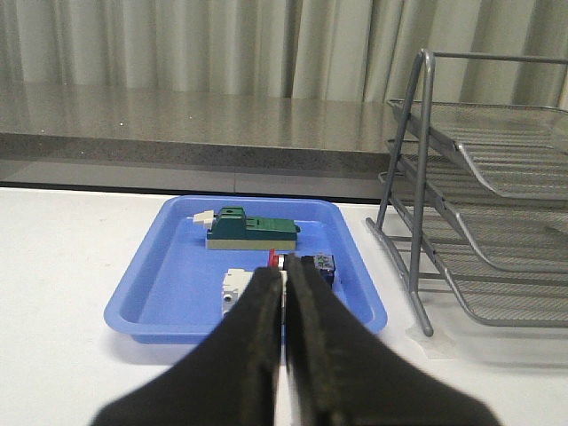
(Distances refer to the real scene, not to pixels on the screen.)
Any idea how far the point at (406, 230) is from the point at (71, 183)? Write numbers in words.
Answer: fifty-six centimetres
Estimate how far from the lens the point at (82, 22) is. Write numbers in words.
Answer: one hundred twenty-three centimetres
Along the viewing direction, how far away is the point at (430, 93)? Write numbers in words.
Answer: forty-five centimetres
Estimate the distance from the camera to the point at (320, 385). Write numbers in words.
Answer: six centimetres
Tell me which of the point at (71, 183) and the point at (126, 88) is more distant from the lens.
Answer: the point at (126, 88)
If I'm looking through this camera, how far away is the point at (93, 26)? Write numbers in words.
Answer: one hundred twenty-five centimetres
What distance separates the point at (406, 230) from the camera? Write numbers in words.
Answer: sixty-six centimetres
